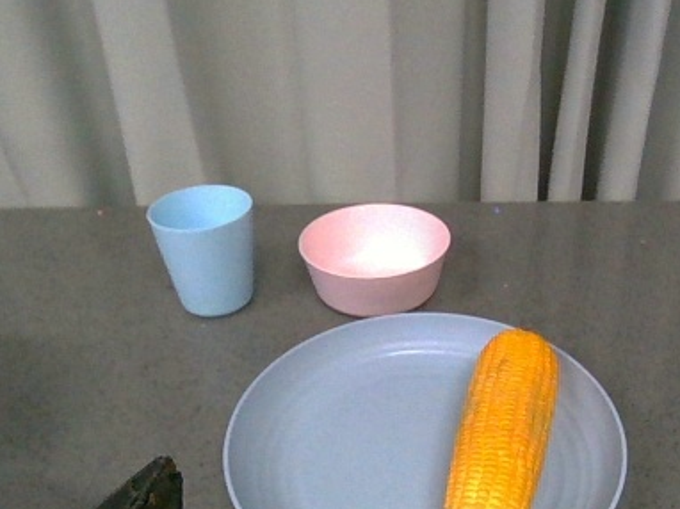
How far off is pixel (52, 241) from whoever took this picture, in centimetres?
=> 69.3
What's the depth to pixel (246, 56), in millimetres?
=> 696
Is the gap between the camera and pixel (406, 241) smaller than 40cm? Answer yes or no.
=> No.
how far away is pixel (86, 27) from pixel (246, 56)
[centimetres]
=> 14.4
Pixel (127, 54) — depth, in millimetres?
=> 665
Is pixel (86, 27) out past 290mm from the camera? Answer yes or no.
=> Yes.
